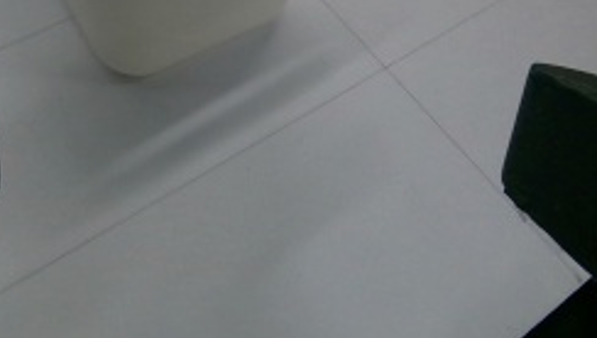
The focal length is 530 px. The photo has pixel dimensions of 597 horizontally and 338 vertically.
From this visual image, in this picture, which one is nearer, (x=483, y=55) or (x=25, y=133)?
(x=25, y=133)

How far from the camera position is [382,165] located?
21.5cm

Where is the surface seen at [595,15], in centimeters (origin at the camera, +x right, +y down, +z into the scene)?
(13.9, -7.3, 26.9)

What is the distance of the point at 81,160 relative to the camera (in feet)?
0.626

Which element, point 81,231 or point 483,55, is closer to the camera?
point 81,231

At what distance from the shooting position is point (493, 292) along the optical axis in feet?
0.667

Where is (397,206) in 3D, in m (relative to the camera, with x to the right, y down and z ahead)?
(0.036, 0.014, 0.210)

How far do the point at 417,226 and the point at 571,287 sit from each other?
57mm

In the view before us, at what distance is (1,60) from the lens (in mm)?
200

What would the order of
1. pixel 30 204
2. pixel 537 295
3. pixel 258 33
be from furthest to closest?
pixel 258 33, pixel 537 295, pixel 30 204

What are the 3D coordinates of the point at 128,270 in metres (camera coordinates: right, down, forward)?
(-0.059, 0.035, 0.179)

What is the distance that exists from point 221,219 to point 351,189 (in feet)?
0.167

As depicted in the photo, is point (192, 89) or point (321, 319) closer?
point (321, 319)

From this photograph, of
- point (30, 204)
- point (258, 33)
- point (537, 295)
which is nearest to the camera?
point (30, 204)

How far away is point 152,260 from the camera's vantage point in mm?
182

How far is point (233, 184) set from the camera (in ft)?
0.655

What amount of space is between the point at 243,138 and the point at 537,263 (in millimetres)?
117

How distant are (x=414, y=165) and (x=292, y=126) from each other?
0.050m

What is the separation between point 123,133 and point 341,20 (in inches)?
4.34

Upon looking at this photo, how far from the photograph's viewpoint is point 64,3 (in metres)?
0.217

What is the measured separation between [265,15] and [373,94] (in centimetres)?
5.6

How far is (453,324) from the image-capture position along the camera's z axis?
0.642 ft

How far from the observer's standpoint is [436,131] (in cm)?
22.7
